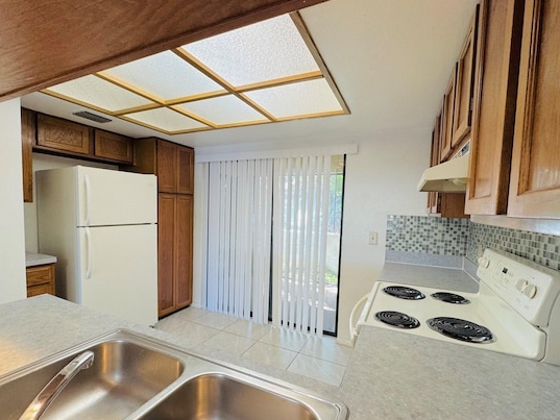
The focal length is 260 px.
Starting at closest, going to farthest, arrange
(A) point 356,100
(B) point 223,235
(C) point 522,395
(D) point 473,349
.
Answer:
(C) point 522,395
(D) point 473,349
(A) point 356,100
(B) point 223,235

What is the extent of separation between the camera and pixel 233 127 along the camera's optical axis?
99.8 inches

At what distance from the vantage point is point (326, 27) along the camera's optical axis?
3.73ft

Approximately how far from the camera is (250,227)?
3279mm

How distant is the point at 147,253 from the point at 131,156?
1171mm

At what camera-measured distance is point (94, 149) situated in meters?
2.71

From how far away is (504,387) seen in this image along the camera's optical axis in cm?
72

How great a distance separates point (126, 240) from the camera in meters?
2.63

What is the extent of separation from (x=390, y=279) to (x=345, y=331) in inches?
46.3

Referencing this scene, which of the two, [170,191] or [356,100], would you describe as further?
[170,191]

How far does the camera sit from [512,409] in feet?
2.05

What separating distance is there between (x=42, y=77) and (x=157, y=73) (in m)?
0.97

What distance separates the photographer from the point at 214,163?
3.50m

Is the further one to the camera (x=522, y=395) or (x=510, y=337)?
(x=510, y=337)

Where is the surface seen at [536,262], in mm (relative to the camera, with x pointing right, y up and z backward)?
(1038, -215, -1066)

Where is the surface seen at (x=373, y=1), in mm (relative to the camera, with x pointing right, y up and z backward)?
(337, 746, -1002)

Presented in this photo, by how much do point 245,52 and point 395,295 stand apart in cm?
155

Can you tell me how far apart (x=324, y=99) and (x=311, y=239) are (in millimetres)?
1500

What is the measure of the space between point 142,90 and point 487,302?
237cm

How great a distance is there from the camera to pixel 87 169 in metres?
2.32

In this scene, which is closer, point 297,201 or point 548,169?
point 548,169

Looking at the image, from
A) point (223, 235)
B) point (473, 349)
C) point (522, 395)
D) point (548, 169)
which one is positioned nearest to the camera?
point (548, 169)

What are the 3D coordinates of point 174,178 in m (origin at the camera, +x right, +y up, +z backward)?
(-1.30, 0.37, -3.29)
